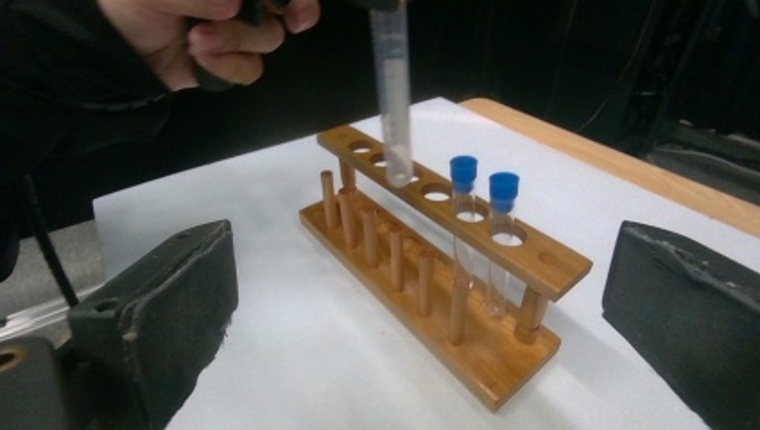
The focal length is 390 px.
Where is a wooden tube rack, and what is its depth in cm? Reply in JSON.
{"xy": [397, 264], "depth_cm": 27.7}
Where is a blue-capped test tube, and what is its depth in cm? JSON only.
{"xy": [502, 181], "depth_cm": 21.6}
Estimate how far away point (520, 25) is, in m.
1.432
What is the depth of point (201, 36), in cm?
20.8
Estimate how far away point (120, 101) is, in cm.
25.3
